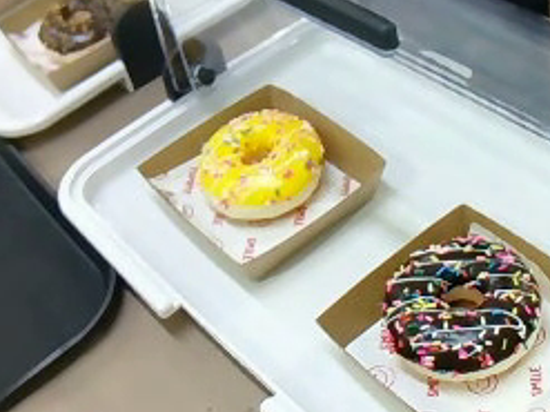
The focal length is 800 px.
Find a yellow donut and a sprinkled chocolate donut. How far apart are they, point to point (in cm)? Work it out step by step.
Yellow donut: at (261, 165), depth ≈ 56.4 cm
Sprinkled chocolate donut: at (464, 299), depth ≈ 46.1 cm
Offset across the image ≈ 15.5 cm
Depth offset = 56.4 - 46.1 = 10.3 cm
Total distance = sqrt(offset across the image^2 + depth offset^2) = sqrt(15.5^2 + 10.3^2) = 18.6 cm
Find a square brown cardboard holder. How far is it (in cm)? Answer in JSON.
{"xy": [350, 154], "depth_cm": 58.2}
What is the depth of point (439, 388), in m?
0.448
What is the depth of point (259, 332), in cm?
50.2
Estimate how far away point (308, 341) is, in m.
0.496
